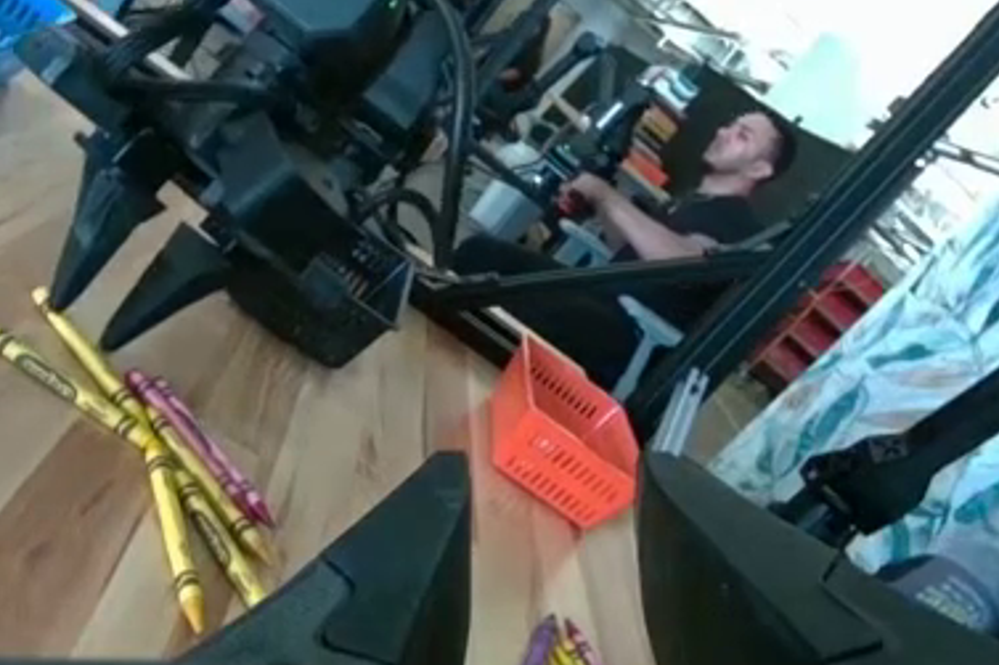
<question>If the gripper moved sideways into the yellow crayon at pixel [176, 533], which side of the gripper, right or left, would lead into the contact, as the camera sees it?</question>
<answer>Left</answer>
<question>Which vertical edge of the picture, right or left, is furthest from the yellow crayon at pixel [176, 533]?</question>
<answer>Right</answer>
